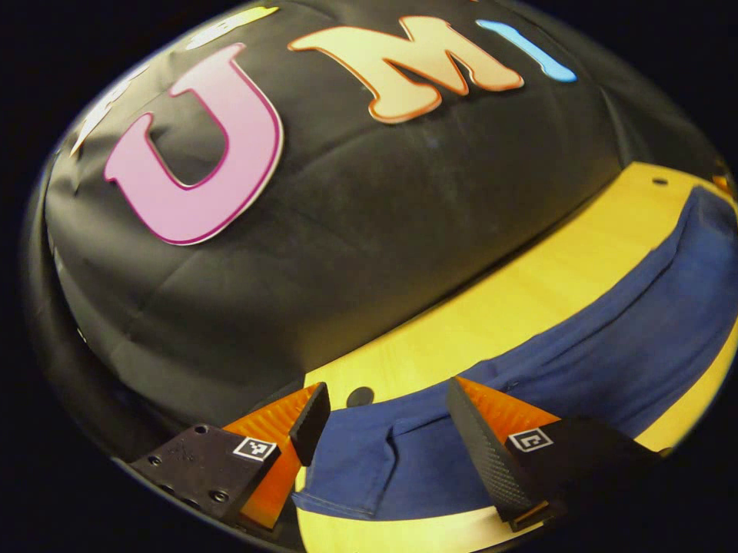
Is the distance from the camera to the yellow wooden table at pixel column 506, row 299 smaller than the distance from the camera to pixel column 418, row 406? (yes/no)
no

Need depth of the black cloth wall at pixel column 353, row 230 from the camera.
36.8 cm

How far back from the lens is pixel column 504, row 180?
35.8 cm

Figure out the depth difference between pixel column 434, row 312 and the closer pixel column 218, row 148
14.7 cm

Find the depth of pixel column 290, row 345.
46.3 cm

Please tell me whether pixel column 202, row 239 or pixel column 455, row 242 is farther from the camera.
pixel column 455, row 242

